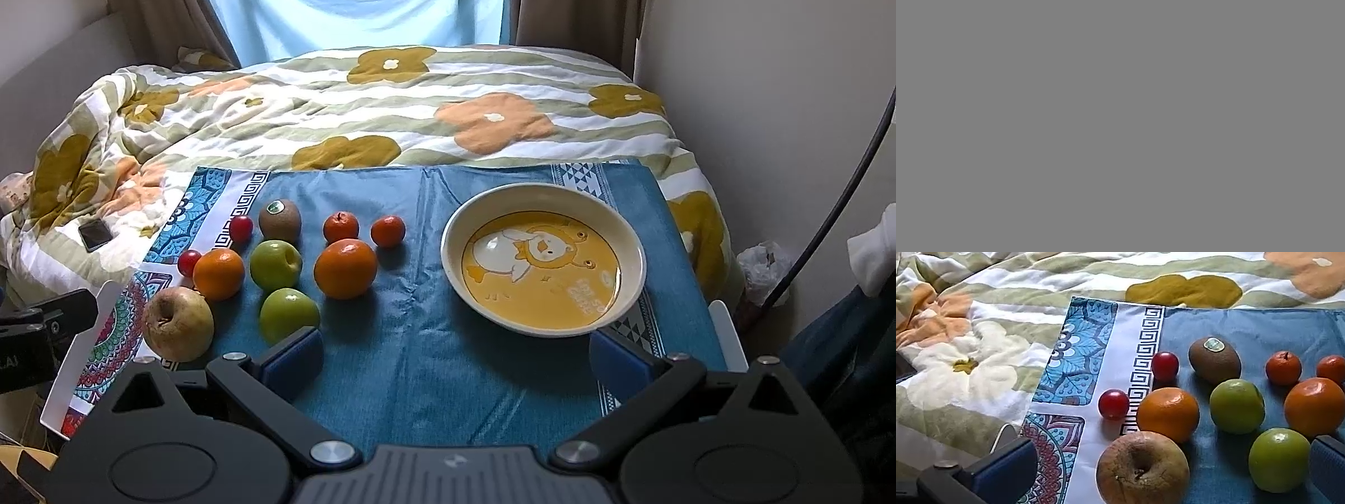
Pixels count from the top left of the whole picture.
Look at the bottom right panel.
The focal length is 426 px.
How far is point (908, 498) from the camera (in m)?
0.081
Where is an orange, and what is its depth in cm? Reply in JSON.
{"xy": [1168, 414], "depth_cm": 38.1}
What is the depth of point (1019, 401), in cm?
69.8
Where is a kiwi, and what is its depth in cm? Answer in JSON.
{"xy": [1215, 359], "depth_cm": 44.5}
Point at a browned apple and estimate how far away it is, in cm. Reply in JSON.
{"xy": [1143, 475], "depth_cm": 31.3}
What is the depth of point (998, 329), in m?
0.884
